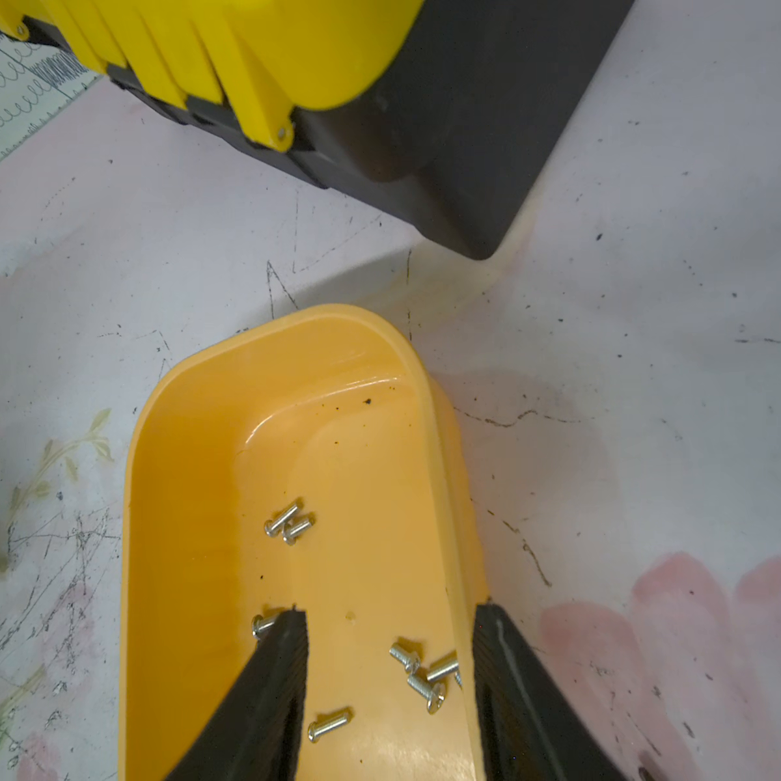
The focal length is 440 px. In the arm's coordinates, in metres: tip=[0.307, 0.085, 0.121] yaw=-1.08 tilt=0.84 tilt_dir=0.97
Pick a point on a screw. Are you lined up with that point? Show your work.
Screw: pixel (332, 722)
Where the gripper would land if lowered straight down: (451, 597)
Offset right in the picture ≈ -0.083 m
Offset up in the picture ≈ -0.068 m
Picture right, in the arm's axes = (cos(yaw), sin(yaw)) = (cos(-1.08), sin(-1.08)) = (0.471, -0.882)
Picture up, in the arm's axes = (-sin(yaw), cos(yaw)) = (0.882, 0.471)
Move = offset right * picture right + offset up * picture up = -0.083 * (0.471, -0.882) + (-0.068) * (0.882, 0.471) = (-0.099, 0.041) m
New position = tip + move = (0.307, 0.085) + (-0.099, 0.041) = (0.208, 0.126) m
Distance to move = sqrt((-0.099)^2 + 0.041^2) = 0.107 m
Lined up (within 0.02 m)? 0.107 >= 0.02, so no
